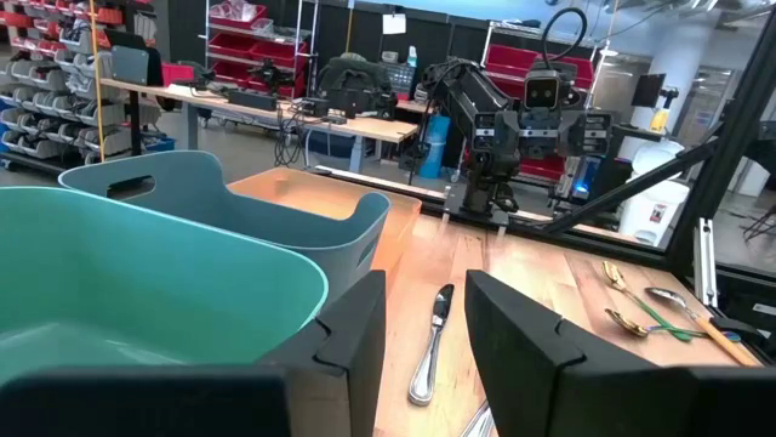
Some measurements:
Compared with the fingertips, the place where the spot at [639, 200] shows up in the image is higher.
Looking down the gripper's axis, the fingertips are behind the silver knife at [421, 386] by 17.2 cm.
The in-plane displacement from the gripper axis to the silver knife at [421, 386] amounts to 1.5 cm right and 19.3 cm down.
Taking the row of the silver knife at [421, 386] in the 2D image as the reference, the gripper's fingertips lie above it.
